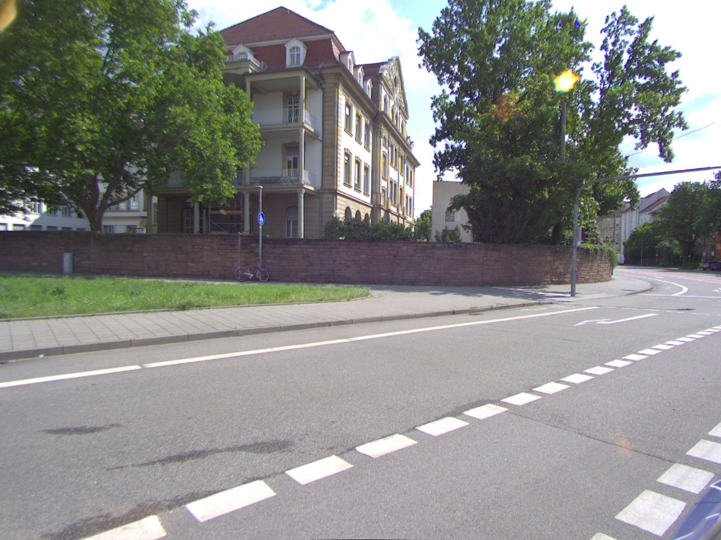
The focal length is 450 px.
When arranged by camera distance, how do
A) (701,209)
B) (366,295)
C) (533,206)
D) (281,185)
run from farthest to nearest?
(701,209) > (281,185) > (533,206) > (366,295)

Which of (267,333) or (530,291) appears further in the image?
(530,291)

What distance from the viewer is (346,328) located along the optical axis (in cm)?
1024

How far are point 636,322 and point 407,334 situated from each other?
250 inches

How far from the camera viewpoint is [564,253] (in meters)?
27.4

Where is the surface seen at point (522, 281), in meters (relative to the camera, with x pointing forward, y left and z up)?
(25.62, -9.29, -0.60)

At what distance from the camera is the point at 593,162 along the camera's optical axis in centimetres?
2607

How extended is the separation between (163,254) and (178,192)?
13.2 m

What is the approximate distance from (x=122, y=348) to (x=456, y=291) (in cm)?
1435

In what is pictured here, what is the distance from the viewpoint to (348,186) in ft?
126

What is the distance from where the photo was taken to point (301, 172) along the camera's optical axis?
107 ft

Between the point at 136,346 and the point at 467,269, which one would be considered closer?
the point at 136,346

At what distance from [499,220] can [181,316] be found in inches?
733

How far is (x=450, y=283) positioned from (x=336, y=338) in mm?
15943

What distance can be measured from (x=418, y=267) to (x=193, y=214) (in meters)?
20.2

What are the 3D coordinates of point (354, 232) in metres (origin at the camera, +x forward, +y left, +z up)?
(22.76, 0.28, 1.84)

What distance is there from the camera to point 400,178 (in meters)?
56.4

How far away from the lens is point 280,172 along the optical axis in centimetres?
3615

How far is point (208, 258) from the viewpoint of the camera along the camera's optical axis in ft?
76.5

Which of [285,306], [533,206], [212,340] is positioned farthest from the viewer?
[533,206]

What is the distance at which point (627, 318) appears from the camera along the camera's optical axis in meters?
12.3

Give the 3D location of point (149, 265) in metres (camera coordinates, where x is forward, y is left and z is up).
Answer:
(24.28, 11.39, 0.22)

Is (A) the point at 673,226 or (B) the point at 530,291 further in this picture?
(A) the point at 673,226
